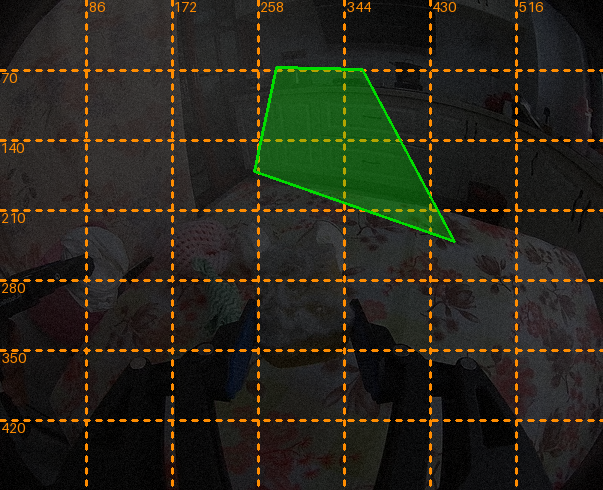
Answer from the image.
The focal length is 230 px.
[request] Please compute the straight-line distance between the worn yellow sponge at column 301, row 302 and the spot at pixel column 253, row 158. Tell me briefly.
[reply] 2.03 metres
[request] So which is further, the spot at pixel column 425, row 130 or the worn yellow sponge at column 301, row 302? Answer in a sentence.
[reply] The spot at pixel column 425, row 130 is the farther one.
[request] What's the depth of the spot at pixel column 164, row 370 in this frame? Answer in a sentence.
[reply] I'd estimate 0.07 metres.
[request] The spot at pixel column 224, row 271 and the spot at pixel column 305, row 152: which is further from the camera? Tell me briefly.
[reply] Probably the spot at pixel column 305, row 152.
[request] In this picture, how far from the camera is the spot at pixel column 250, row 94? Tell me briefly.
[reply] Depth: 1.51 metres.
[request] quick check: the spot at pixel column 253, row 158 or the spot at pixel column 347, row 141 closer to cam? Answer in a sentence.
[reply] It's the spot at pixel column 347, row 141.
